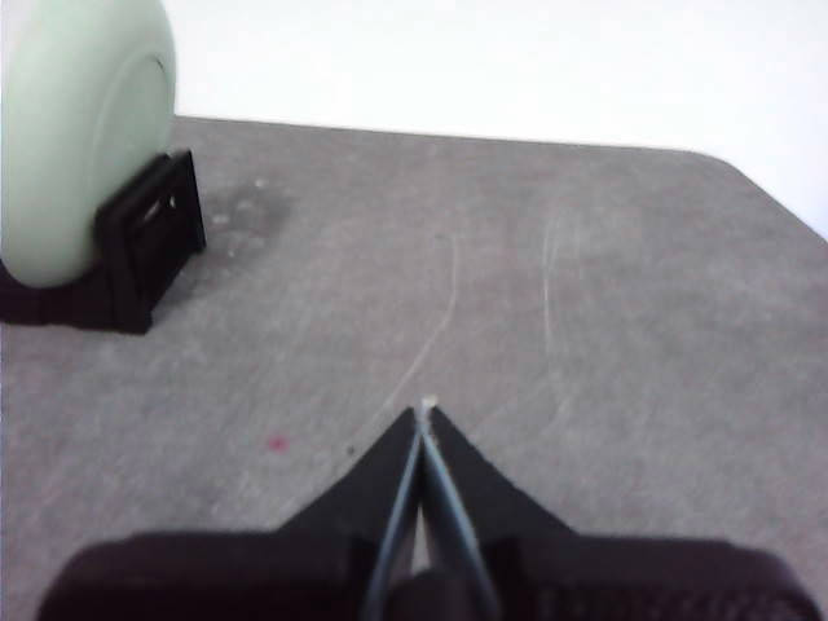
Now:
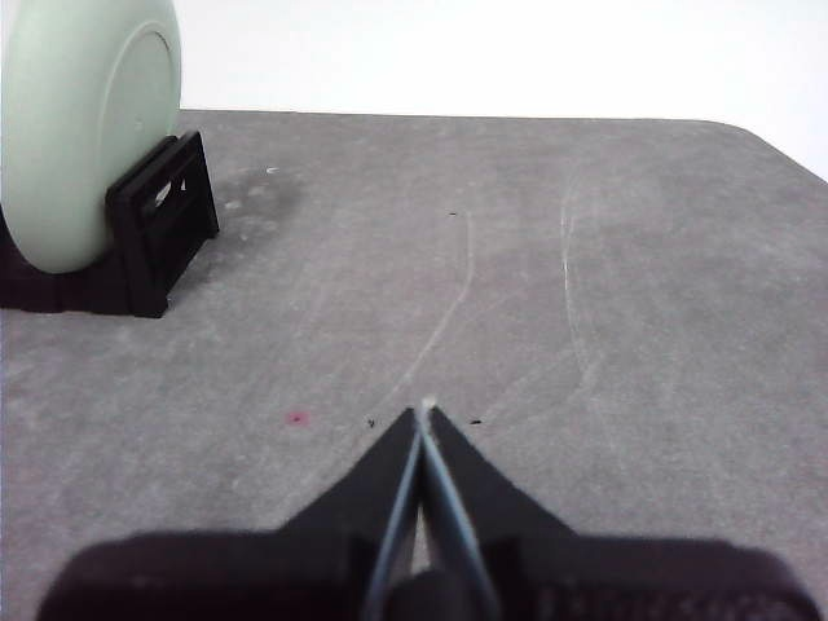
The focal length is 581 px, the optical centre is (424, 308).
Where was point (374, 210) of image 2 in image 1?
[361, 230]
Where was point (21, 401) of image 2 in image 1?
[3, 418]
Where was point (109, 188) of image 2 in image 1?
[99, 208]
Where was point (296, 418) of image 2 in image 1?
[277, 444]
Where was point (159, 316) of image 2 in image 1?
[143, 333]
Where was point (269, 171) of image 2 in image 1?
[258, 185]
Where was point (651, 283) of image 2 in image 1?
[628, 316]
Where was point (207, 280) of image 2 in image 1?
[192, 297]
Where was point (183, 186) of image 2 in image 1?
[171, 203]
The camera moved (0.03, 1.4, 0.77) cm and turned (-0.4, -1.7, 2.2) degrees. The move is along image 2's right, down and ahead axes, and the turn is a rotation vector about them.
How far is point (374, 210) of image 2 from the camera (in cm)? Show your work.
In image 1: (361, 230)
Lens distortion: small
Without the rotation = (361, 230) rotated by (0.4, 1.7, -2.2) degrees = (375, 228)
Parallax in y = 228 - 210 = 18 px
Pixels from centre = 228 - 308 = -80 px
Depth = (focal length · move down - pixels from centre · move ahead) / parallax = (581 · 1.4 - (-80) · 0.77) / 18 = (813.4 - (-61.6)) / 18 = 875 / 18 = 48.6 cm
